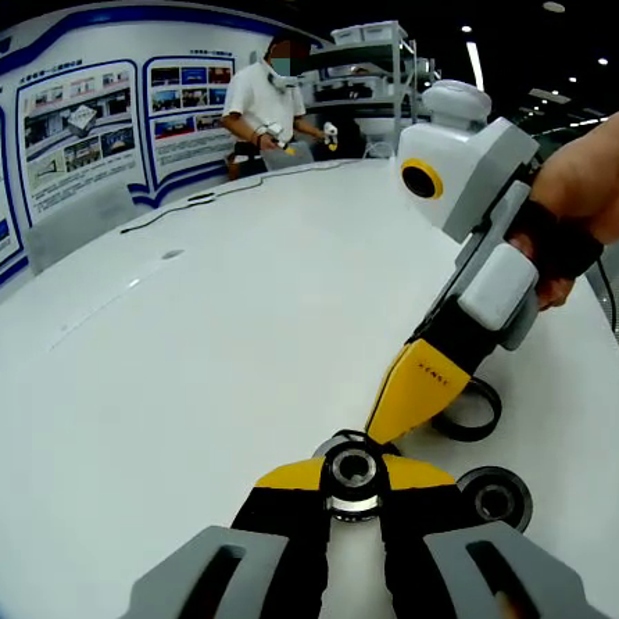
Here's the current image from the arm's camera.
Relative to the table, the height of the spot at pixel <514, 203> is twelve centimetres.
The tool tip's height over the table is three centimetres.
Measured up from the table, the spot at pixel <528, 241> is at ten centimetres.
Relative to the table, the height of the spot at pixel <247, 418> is zero centimetres.
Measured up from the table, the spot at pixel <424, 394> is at five centimetres.
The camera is fourteen centimetres above the table.
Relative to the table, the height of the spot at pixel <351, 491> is two centimetres.
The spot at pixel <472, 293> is nine centimetres above the table.
